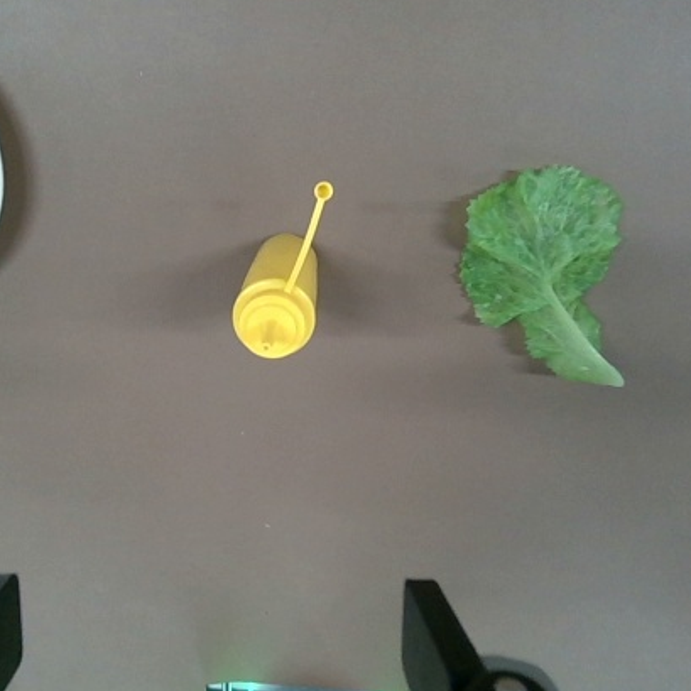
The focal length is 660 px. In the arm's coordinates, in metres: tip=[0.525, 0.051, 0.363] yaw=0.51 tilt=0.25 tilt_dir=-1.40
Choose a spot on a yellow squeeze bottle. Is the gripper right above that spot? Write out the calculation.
Yellow squeeze bottle: at (272, 308)
Going straight down, the gripper lands at: (269, 333)
Gap right in the image ≈ 0.002 m
Gap up in the image ≈ 0.015 m
Image right, in the arm's axes = (cos(yaw), sin(yaw)) = (cos(0.51), sin(0.51)) = (0.873, 0.488)
Image up, in the arm's axes = (-sin(yaw), cos(yaw)) = (-0.488, 0.873)
Move = gap right · image right + gap up · image up = 0.002 · (0.873, 0.488) + 0.015 · (-0.488, 0.873) = (-0.006, 0.014) m
Goal = tip + move = (0.525, 0.051) + (-0.006, 0.014) = (0.519, 0.065) m
Distance to move = √((-0.006)² + 0.014²) = 0.015 m
Lined up (within 0.02 m)? 0.015 < 0.02, so yes
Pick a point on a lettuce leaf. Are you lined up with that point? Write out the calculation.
Lettuce leaf: at (544, 269)
Going straight down, the gripper lands at: (269, 333)
Gap right in the image ≈ 0.189 m
Gap up in the image ≈ 0.011 m
Image right, in the arm's axes = (cos(yaw), sin(yaw)) = (cos(0.51), sin(0.51)) = (0.873, 0.488)
Image up, in the arm's axes = (-sin(yaw), cos(yaw)) = (-0.488, 0.873)
Move = gap right · image right + gap up · image up = 0.189 · (0.873, 0.488) + 0.011 · (-0.488, 0.873) = (0.160, 0.102) m
Goal = tip + move = (0.525, 0.051) + (0.160, 0.102) = (0.685, 0.153) m
Distance to move = √(0.160² + 0.102²) = 0.190 m
Lined up (within 0.02 m)? 0.190 ≥ 0.02, so no
